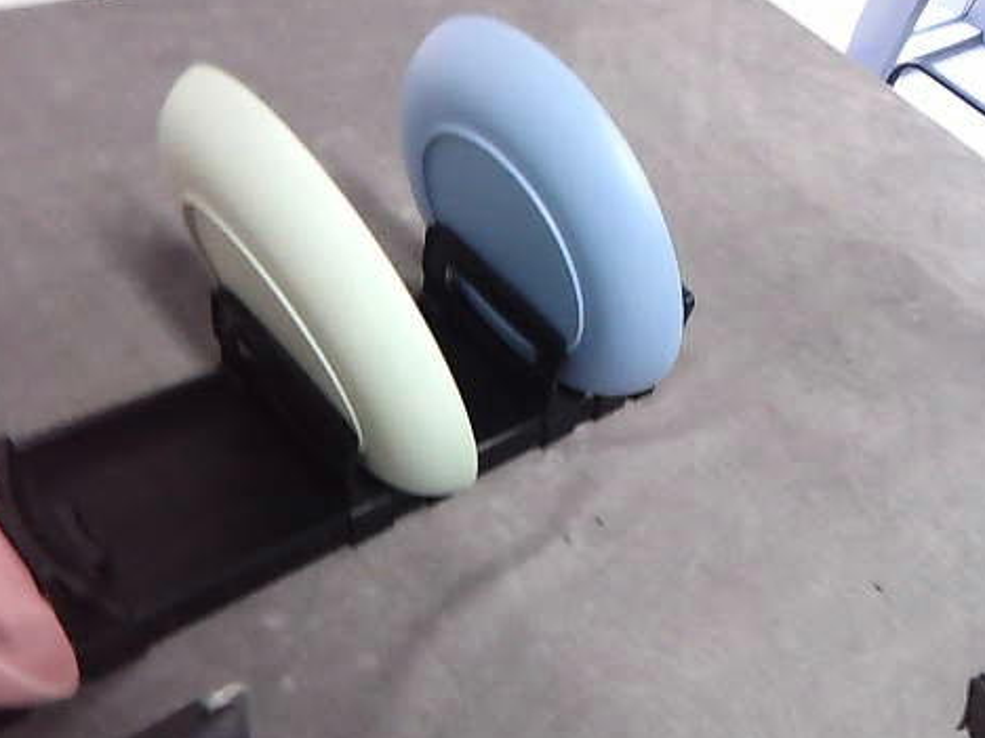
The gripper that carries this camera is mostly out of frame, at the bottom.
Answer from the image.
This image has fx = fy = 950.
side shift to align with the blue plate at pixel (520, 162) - 38 millimeters left
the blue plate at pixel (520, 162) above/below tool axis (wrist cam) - 55 millimeters up
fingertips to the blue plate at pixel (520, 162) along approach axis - 317 millimeters
